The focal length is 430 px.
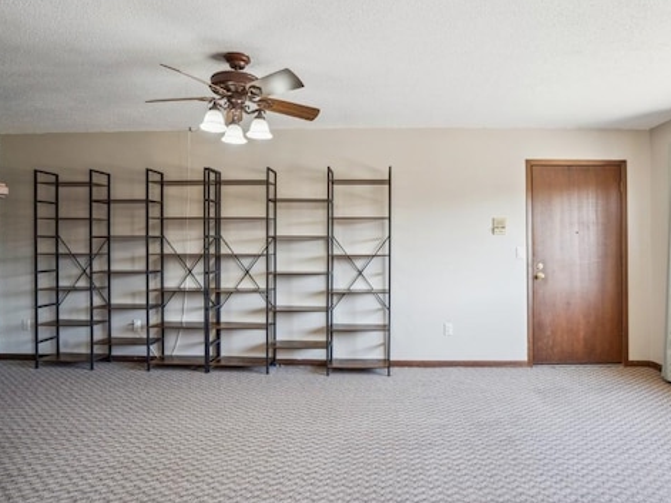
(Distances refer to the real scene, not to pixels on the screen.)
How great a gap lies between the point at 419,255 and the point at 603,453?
2343 mm

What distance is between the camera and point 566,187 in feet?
13.8

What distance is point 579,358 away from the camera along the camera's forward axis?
13.7 ft

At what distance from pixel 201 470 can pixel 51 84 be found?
9.76 ft

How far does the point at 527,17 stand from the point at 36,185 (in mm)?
4739

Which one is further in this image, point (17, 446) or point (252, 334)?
point (252, 334)

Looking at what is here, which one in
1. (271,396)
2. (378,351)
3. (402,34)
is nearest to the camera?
(402,34)

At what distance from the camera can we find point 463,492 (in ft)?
7.03

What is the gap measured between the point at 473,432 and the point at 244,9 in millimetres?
2867

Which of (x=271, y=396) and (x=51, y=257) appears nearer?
(x=271, y=396)

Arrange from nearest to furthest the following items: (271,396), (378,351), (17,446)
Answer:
(17,446)
(271,396)
(378,351)

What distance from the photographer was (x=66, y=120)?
14.4 ft

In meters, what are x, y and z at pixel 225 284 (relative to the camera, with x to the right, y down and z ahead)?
(-1.13, 0.34, 4.62)

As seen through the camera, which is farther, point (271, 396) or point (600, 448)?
point (271, 396)

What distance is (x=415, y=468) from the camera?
2385 millimetres

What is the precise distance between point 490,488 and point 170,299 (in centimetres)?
363

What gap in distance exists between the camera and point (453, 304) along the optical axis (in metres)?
4.31

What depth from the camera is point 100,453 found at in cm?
273

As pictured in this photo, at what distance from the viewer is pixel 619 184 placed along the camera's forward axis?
4.15 m

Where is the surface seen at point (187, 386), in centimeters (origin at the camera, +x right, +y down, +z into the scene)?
(-129, 119, 391)

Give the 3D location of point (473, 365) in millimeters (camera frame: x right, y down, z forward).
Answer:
(1419, 1159, 4257)

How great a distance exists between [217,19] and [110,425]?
2.74 metres

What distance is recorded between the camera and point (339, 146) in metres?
4.45
